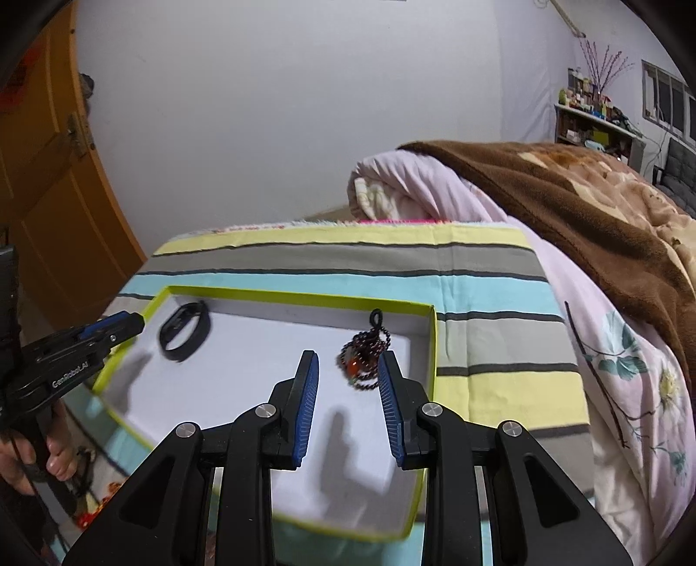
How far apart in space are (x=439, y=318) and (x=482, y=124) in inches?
61.54

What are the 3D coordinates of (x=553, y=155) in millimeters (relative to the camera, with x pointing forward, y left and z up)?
(513, -588, 388)

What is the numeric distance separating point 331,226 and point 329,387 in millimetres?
216

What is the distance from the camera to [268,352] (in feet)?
0.677

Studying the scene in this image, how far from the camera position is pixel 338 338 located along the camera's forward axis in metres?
0.207

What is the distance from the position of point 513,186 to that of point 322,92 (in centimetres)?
93.6

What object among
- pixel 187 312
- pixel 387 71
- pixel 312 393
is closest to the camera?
pixel 312 393

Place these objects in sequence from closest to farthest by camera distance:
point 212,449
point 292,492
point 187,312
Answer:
point 212,449, point 292,492, point 187,312

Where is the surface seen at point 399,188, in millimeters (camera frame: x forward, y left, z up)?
(503, -107, 209)

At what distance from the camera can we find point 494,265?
23.7 cm

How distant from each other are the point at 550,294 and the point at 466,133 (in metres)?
1.423

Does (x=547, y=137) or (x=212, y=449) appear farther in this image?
(x=547, y=137)

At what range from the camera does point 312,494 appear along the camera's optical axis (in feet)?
0.404

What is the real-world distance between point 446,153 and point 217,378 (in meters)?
0.551

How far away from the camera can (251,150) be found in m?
1.002

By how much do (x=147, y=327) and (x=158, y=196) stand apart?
1.121 meters

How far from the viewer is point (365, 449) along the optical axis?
5.59 inches

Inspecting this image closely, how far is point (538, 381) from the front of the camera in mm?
146

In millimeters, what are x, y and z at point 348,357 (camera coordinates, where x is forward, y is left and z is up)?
(184, -2, -46)

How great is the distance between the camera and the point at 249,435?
65 mm

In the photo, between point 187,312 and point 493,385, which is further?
point 187,312

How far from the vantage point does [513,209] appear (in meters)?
0.383

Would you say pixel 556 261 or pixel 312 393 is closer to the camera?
pixel 312 393
